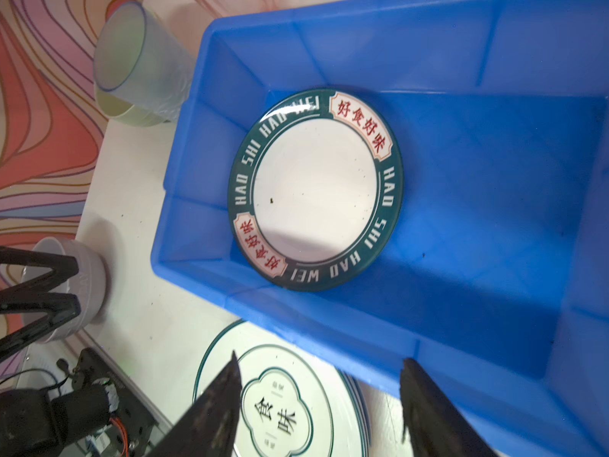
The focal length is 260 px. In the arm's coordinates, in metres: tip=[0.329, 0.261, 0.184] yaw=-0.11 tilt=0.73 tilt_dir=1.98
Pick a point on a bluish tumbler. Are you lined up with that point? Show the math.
Bluish tumbler: at (144, 75)
Going straight down, the gripper lands at: (389, 307)
Gap right in the image ≈ -0.196 m
Gap up in the image ≈ 0.204 m
Image right, in the arm's axes = (cos(yaw), sin(yaw)) = (cos(-0.11), sin(-0.11)) = (0.994, -0.110)
Image up, in the arm's axes = (-sin(yaw), cos(yaw)) = (0.110, 0.994)
Move = gap right × image right + gap up × image up = -0.196 × (0.994, -0.110) + 0.204 × (0.110, 0.994) = (-0.172, 0.224) m
New position = tip + move = (0.329, 0.261) + (-0.172, 0.224) = (0.157, 0.485) m
Length of the move = √((-0.172)² + 0.224²) = 0.282 m
Lined up (within 0.02 m)? 0.282 ≥ 0.02, so no
